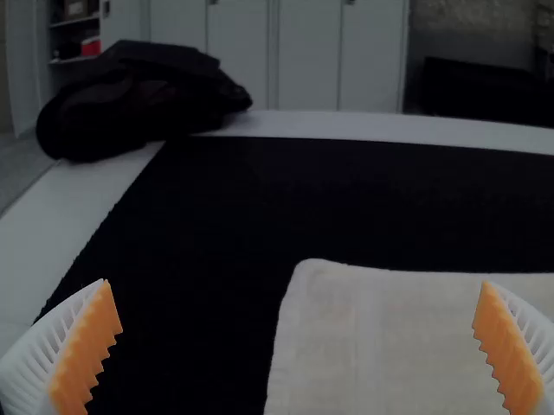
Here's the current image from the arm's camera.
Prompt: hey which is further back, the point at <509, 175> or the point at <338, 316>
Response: point at <509, 175>

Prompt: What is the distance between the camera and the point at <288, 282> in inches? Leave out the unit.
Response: 18.5

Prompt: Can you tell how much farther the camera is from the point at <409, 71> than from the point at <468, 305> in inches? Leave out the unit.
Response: 136.7

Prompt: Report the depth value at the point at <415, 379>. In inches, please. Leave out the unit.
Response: 13.8

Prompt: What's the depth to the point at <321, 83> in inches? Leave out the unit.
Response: 136.8

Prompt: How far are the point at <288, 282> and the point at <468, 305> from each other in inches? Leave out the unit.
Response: 7.1

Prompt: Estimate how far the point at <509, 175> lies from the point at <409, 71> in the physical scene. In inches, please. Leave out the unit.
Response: 134.7

